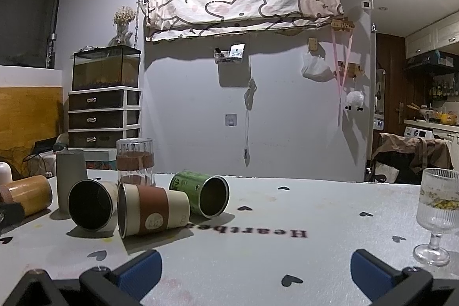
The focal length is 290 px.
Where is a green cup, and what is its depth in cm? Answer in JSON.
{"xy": [209, 198], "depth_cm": 51.4}
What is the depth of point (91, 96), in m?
1.139
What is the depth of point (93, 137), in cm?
117.6
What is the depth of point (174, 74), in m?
1.309
